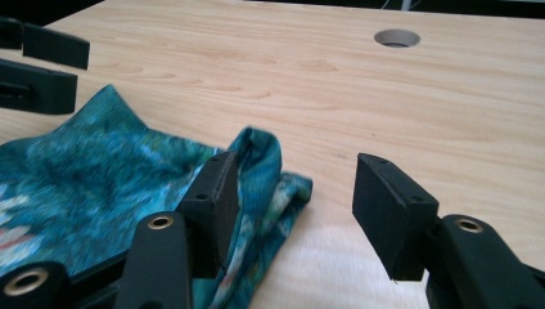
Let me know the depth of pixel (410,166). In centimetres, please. 18.9 cm
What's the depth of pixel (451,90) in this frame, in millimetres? 243 mm
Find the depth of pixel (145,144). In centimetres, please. 20.0 cm
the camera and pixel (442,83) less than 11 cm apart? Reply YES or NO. NO
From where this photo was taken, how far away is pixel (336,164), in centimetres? 19.7 cm
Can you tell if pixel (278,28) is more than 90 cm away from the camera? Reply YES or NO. NO
